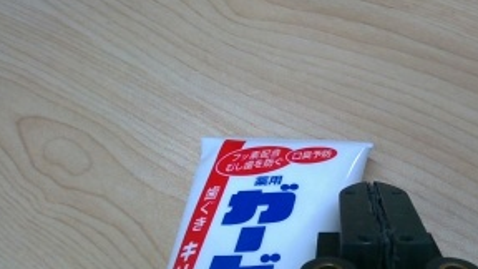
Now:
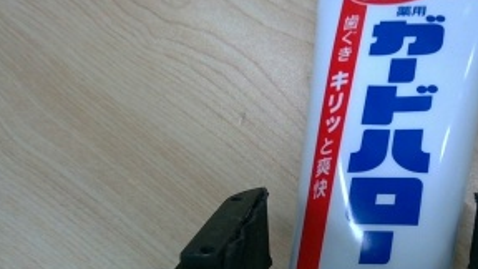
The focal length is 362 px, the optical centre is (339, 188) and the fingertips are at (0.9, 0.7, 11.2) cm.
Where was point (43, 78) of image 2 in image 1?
out of view
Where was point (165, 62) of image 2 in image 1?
[53, 225]
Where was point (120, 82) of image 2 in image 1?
[0, 246]
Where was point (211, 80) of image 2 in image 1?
[94, 243]
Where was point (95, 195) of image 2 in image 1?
out of view
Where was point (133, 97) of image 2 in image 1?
[10, 261]
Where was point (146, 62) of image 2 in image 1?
[34, 225]
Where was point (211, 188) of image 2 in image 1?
out of view
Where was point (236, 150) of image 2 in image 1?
out of view
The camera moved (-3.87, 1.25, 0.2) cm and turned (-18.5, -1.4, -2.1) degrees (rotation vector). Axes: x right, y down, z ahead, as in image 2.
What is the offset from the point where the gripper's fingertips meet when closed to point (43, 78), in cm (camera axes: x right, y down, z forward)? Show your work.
Same point in image 1: out of view, so can't triangulate
Estimated depth: about 13.2 cm
Right of the camera = (x - centre x) * depth / focal length = (43 - 339) * 13.2 / 362 = -10.8 cm
Down from the camera = (y - centre y) * depth / focal length = (78 - 188) * 13.2 / 362 = -4.0 cm
From the fingertips = (right, down, depth) - fingertips = (-10.8, -4.0, 13.2) - (0.9, 0.7, 11.2) = (-11.7, -4.7, 2.0) cm
Between the fingers? no
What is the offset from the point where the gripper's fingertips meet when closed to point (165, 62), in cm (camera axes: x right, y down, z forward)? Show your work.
Same point in image 1: (53, 225)
Lens distortion: small
With the camera's turn undone = (53, 225) rotated by (18.5, 1.4, 2.1) degrees = (61, 97)
Parallax in x = 61 - 165 = -104 px
Pixels from centre = 61 - 339 = -278 px
Depth = (focal length * move right - pixels from centre * move ahead) / parallax = (362 * (-3.87) - (-278) * 0.2) / (-104) = (-1400.94 - (-55.6)) / (-104) = -1345.34 / (-104) = 12.9 cm
Right of the camera = (x - centre x) * depth / focal length = (165 - 339) * 12.9 / 362 = -6.2 cm
Down from the camera = (y - centre y) * depth / focal length = (62 - 188) * 12.9 / 362 = -4.5 cm
From the fingertips = (right, down, depth) - fingertips = (-6.2, -4.5, 12.9) - (0.9, 0.7, 11.2) = (-7.1, -5.2, 1.7) cm
Between the fingers? no
